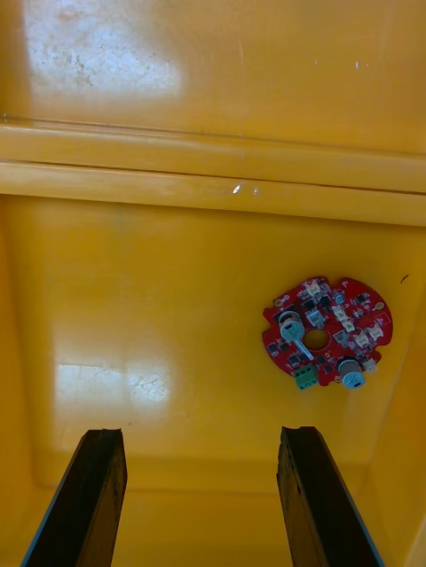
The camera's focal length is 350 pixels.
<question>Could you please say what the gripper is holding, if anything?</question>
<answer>Nothing; its jaws are open and empty</answer>
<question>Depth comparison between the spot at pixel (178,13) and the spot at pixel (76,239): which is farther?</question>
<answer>The spot at pixel (76,239)</answer>
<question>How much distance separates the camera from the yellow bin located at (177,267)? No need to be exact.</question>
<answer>24 centimetres</answer>
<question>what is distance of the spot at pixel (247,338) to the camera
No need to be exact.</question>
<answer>27 centimetres</answer>
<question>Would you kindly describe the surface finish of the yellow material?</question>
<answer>Smooth and shiny, with small scuffs</answer>
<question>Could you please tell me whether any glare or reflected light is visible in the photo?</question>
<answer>Yes, whitish glare on the left</answer>
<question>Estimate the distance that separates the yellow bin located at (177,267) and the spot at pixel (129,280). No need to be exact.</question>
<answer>4 centimetres</answer>
